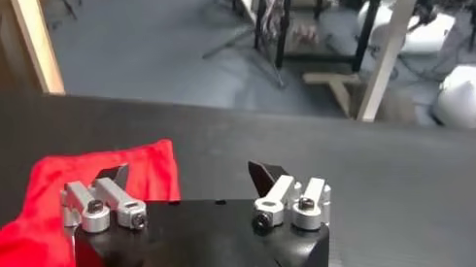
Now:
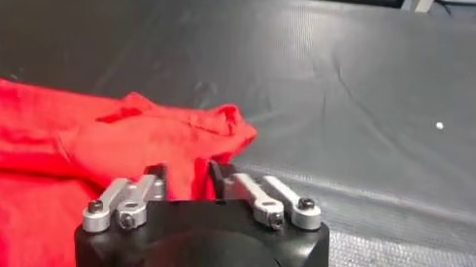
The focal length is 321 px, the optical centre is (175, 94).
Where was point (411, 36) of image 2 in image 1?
[428, 175]
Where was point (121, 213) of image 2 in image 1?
moved
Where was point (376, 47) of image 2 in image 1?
[387, 203]
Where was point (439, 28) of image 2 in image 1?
[460, 157]
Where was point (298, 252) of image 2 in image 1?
on the gripper
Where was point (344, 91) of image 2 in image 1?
out of view
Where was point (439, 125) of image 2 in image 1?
out of view
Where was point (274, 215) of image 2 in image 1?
moved
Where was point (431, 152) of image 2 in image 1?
out of view
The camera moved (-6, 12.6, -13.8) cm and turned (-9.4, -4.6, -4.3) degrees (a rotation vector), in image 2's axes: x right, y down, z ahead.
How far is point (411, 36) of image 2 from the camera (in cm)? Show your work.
Same point in image 1: (428, 175)
Lens distortion: small
Corrected for the turn = (428, 175) rotated by (9.4, 4.6, 4.3) degrees = (458, 145)
Shift in y = 145 − 36 = 109 px
Pixels from centre = 145 − 94 = 51 px
Depth = (focal length × move down − pixels from centre × move ahead) ÷ shift = (321 × 12.6 − 51 × (-13.8)) ÷ 109 = (4044.6 − (-703.8)) ÷ 109 = 4748.4 ÷ 109 = 43.6 cm
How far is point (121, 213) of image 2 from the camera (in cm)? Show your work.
Same point in image 1: it moved, so can't triangulate
Depth ≈ 14.6 cm
